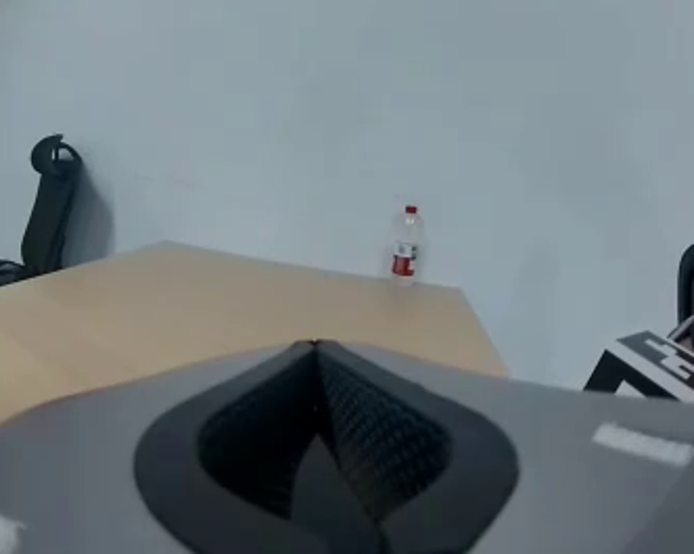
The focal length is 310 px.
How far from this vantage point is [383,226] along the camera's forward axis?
0.94 metres

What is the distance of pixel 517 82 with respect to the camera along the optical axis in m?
0.76

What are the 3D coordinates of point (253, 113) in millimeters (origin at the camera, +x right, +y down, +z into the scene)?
(-296, -510, 877)

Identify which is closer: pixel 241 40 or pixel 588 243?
pixel 241 40

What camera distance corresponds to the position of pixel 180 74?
858 mm

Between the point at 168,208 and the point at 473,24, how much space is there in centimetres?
120.3

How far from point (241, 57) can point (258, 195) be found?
47.3cm

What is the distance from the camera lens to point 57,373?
36.3 cm

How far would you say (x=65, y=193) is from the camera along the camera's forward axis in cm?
87.4

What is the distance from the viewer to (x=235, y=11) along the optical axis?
771mm

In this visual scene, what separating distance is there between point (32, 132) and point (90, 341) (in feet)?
4.80

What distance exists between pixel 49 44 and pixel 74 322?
1550 mm

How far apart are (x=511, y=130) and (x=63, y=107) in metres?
1.80

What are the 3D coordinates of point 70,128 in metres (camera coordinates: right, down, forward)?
(-1.221, -0.580, 0.976)

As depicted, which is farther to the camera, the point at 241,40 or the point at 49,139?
the point at 49,139

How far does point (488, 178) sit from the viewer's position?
0.86 m

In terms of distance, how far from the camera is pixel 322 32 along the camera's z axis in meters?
0.77

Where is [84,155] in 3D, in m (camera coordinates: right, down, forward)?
(-1.110, -0.451, 1.003)

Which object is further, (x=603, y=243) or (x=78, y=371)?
(x=603, y=243)

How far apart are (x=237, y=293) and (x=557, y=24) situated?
1.23 m

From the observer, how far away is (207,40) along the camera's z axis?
812 mm
